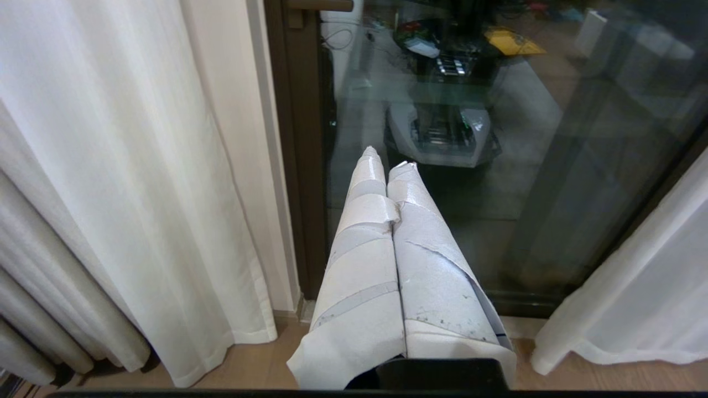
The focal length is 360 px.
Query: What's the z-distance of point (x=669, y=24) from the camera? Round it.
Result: 71 cm
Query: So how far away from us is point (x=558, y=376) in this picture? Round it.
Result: 122 cm
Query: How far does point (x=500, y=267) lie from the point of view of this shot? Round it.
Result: 128 cm
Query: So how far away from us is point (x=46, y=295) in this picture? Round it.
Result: 90 cm
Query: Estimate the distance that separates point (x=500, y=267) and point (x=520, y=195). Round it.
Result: 34 cm
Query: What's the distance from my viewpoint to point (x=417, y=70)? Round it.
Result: 82 cm
